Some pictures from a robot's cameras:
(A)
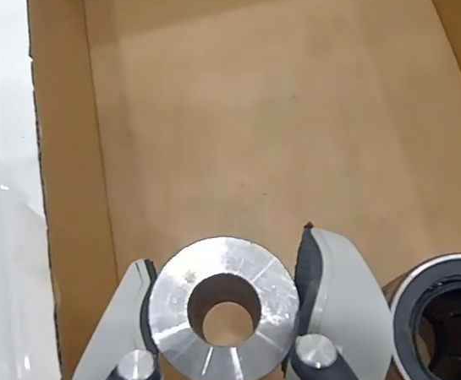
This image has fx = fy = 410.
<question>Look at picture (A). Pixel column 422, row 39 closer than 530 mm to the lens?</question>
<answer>Yes.</answer>
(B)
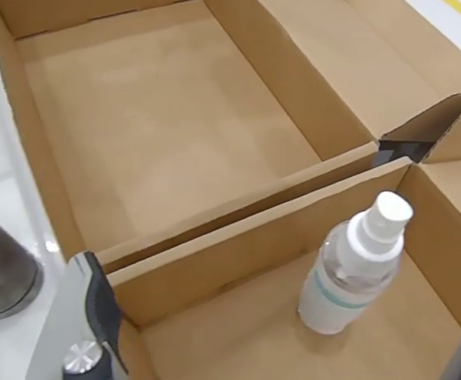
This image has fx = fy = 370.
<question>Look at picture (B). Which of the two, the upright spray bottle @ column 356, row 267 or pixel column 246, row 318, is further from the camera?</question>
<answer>Pixel column 246, row 318.</answer>
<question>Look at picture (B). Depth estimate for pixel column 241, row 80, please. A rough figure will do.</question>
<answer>387 mm.</answer>
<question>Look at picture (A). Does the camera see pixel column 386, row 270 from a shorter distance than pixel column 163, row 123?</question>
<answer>Yes.</answer>
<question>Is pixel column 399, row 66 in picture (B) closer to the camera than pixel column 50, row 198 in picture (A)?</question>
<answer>No.</answer>
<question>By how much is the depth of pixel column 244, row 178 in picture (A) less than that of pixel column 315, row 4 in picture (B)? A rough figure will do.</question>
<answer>202 mm.</answer>
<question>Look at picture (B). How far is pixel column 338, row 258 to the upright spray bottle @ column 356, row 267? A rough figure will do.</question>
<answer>11 mm.</answer>
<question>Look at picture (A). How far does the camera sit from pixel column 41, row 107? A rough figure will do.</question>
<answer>171 mm.</answer>
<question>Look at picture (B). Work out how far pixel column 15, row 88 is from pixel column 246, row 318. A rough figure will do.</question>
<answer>238 mm.</answer>
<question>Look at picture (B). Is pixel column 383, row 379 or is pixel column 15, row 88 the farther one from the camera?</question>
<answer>Pixel column 15, row 88.</answer>
